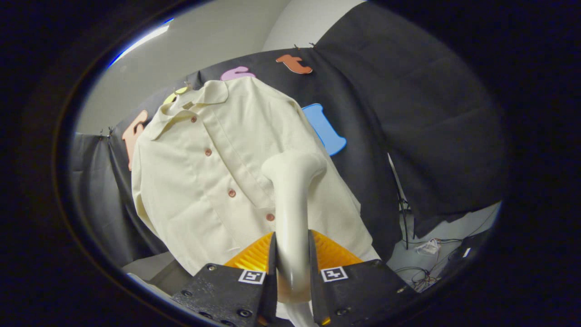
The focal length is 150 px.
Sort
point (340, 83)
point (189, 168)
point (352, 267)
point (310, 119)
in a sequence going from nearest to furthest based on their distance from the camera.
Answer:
1. point (352, 267)
2. point (189, 168)
3. point (310, 119)
4. point (340, 83)

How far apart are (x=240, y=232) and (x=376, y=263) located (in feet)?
0.704

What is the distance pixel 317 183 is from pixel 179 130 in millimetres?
318

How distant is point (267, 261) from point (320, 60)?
1.234 metres

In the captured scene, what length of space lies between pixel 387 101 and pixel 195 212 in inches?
38.97

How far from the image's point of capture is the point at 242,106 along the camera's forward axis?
29.0 cm

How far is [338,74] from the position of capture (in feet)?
2.460

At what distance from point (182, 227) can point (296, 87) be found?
2.854 feet

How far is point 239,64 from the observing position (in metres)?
0.689

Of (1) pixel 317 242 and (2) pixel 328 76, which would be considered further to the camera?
(2) pixel 328 76

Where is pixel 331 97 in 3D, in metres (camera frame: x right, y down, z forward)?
(0.214, -0.474, 0.742)

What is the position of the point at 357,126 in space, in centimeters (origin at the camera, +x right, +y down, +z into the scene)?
(32.9, -25.5, 69.1)

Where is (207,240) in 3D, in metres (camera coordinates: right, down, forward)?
(-0.153, 0.146, 0.203)

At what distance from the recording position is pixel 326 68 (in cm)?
76.6

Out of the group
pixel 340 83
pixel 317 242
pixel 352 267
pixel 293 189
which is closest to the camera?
pixel 352 267

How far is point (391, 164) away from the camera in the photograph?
2.587ft

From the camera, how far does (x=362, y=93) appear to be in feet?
2.443

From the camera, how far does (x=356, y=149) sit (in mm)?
684

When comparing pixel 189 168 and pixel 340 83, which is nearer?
pixel 189 168

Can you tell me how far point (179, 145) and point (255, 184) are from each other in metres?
0.191

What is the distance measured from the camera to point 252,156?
0.853ft

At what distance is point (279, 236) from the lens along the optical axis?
123 mm
